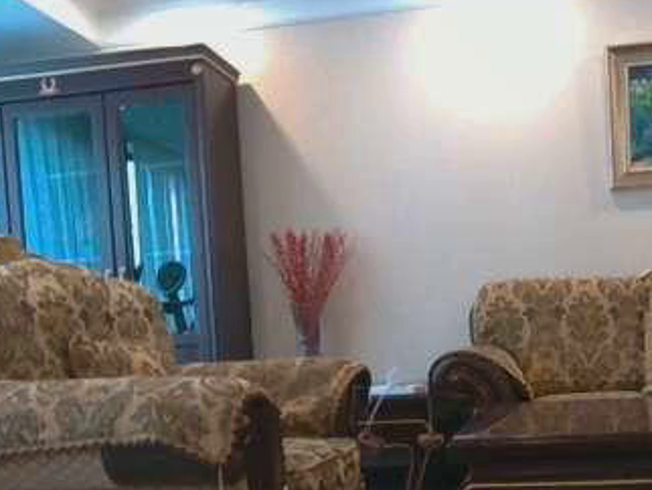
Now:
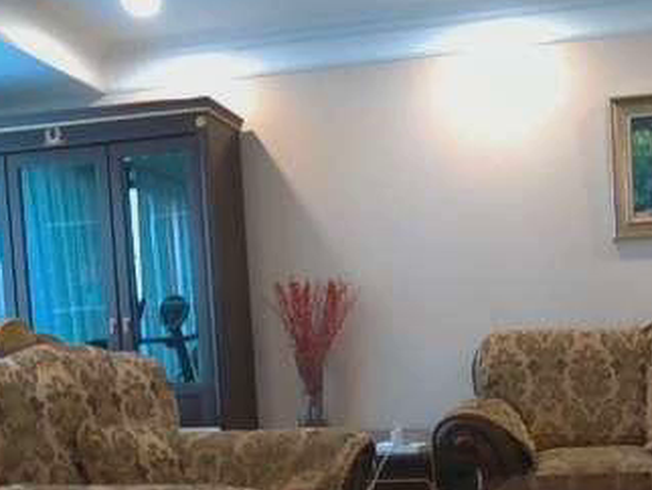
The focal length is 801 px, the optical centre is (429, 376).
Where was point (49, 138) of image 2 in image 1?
[45, 87]
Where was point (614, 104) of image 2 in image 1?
[611, 53]
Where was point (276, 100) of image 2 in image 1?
[273, 52]
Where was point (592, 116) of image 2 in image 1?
[589, 65]
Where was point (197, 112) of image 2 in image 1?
[193, 59]
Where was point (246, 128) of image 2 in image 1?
[242, 80]
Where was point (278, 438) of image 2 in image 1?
[272, 366]
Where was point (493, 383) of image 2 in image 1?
[489, 331]
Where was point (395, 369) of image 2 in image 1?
[393, 322]
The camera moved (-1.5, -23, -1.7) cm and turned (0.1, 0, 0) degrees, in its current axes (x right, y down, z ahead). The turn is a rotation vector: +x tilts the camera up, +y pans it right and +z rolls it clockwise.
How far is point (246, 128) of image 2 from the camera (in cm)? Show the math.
Same point in image 1: (242, 80)
Lens distortion: small
With the camera's turn undone = (242, 80) rotated by (-0.1, 0, 0) degrees = (242, 82)
Shift in y = 82 - 128 = -46 px
Pixels from centre = 82 - 376 = -294 px
Depth = (focal length × move down - pixels from centre × move ahead) / shift = (801 × (-23) - (-294) × (-1.7)) / (-46) = (-18423 - 499.8) / (-46) = -18922.8 / (-46) = 411.4 cm
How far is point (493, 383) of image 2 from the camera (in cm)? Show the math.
Same point in image 1: (489, 331)
Lens distortion: small
With the camera's turn undone = (489, 331) rotated by (-0.1, 0, 0) degrees = (489, 332)
Shift in y = 332 - 383 = -51 px
Pixels from centre = 332 - 376 = -44 px
Depth = (focal length × move down - pixels from centre × move ahead) / shift = (801 × (-23) - (-44) × (-1.7)) / (-51) = (-18423 - 74.8) / (-51) = -18497.8 / (-51) = 362.7 cm
